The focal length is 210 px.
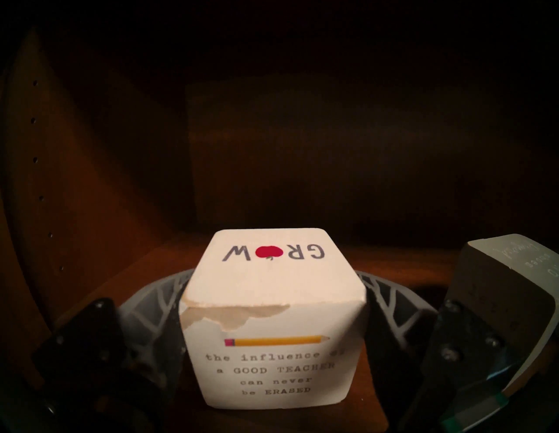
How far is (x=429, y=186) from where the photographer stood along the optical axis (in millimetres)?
296

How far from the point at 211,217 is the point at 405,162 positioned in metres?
0.326

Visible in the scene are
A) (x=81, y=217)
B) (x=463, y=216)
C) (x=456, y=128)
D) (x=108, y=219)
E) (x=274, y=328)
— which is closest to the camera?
(x=274, y=328)

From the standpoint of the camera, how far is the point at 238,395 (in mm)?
87

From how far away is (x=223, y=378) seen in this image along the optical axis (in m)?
0.083

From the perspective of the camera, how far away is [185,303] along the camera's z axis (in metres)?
0.072

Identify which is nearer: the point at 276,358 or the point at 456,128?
the point at 276,358

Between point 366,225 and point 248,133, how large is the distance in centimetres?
23.5

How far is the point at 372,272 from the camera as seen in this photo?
0.230 metres

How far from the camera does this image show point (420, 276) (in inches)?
8.66

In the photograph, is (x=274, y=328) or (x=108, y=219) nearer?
(x=274, y=328)

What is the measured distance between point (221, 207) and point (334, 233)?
0.645 feet

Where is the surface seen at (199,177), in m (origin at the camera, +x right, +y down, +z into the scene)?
(-0.134, -0.066, 0.358)

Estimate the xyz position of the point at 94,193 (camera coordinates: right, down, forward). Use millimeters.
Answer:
(-181, -22, 185)

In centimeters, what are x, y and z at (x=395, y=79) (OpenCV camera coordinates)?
(16.2, -18.7, 26.3)

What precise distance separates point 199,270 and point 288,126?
0.274 m

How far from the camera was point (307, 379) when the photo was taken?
0.085 metres

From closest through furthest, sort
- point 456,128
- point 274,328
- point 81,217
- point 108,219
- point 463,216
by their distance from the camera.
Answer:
point 274,328, point 81,217, point 108,219, point 456,128, point 463,216

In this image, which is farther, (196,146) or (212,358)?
(196,146)

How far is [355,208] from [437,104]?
7.50 inches

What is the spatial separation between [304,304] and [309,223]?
279 mm

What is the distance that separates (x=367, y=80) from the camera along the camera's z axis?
0.887 ft

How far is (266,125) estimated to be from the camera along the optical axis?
31.4 centimetres
